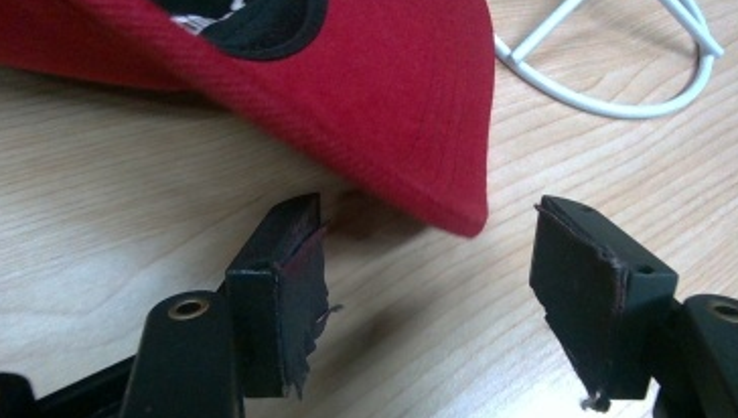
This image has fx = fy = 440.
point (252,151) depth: 14.9 centimeters
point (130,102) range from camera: 14.9 centimeters
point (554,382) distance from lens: 13.2 centimeters
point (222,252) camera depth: 13.3 centimeters
